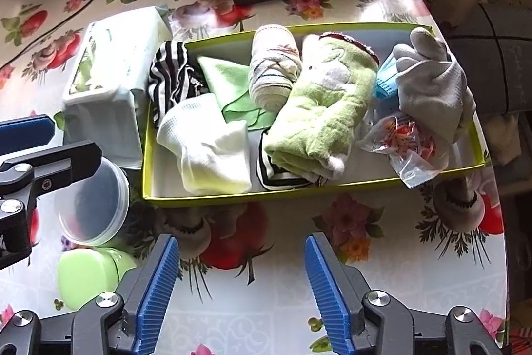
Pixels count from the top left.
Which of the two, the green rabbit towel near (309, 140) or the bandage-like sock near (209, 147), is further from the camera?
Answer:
The bandage-like sock
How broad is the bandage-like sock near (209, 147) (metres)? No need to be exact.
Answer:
0.07 m
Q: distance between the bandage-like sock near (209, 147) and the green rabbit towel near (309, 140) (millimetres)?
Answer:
75 mm
